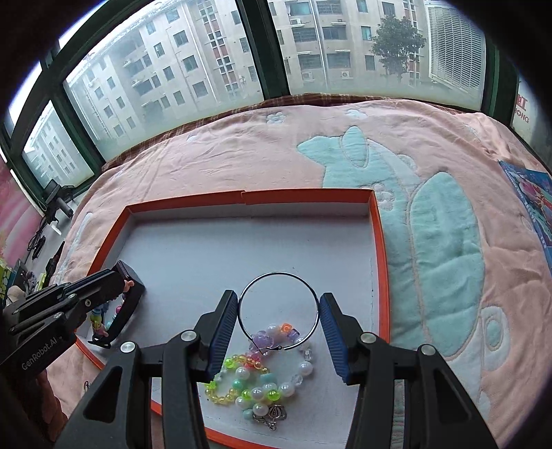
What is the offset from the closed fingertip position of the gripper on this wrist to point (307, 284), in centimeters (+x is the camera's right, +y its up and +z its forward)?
(2.2, 0.3, 2.4)

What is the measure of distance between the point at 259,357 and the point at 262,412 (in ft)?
0.12

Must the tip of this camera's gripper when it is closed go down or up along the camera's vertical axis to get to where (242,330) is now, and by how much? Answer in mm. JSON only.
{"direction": "down", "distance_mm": 29}

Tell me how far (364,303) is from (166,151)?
1.469ft

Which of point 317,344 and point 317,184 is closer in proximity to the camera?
point 317,344

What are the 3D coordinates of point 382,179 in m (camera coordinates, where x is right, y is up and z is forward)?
(0.116, 0.067, 0.209)

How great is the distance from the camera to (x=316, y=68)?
333 millimetres

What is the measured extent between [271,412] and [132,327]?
150mm

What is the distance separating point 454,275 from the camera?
0.13 metres

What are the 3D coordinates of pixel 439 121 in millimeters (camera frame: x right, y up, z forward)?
(298, 216, 257)

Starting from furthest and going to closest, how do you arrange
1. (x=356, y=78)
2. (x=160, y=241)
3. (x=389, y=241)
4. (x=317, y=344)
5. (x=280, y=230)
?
(x=356, y=78)
(x=160, y=241)
(x=280, y=230)
(x=389, y=241)
(x=317, y=344)

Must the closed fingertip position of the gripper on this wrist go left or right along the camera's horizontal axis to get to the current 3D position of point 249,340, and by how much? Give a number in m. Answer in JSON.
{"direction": "left", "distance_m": 0.020}

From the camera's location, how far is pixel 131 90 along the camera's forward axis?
1.135 feet

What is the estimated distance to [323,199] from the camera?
0.18 meters

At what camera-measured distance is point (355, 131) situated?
280 mm

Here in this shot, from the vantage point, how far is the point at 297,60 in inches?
12.68

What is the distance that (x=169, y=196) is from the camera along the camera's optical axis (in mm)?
277

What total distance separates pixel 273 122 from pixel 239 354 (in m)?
0.36

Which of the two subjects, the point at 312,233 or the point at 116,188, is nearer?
the point at 312,233

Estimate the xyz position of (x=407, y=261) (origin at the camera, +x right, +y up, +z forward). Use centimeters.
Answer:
(10.5, -1.8, 14.7)

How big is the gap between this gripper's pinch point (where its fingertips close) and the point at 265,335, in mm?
28

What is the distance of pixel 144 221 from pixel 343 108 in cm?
38.9

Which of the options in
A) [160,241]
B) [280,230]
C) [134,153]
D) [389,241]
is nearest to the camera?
[389,241]

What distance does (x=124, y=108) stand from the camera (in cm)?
38.2

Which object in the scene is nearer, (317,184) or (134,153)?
(317,184)

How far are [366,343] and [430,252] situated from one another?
123 millimetres

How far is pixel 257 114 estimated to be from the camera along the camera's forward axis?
0.36 metres
